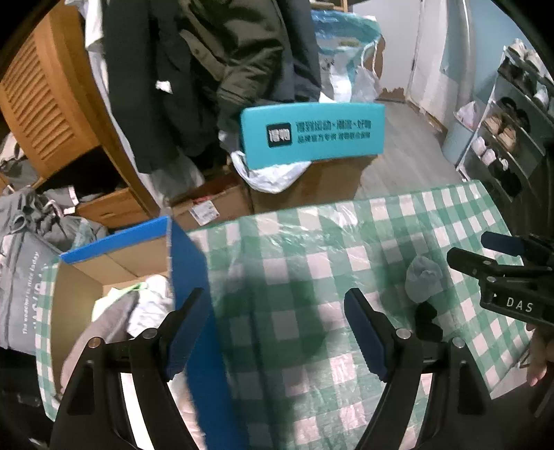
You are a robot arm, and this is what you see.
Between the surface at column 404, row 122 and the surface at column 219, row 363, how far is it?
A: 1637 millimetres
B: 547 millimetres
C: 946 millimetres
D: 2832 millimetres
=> A
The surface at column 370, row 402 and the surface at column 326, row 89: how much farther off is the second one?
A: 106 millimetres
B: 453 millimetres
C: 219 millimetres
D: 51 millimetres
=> C
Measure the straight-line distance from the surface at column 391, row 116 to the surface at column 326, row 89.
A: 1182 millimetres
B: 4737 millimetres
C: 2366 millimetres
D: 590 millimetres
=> A
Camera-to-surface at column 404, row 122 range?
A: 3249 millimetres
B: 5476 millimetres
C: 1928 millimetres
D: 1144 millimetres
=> D
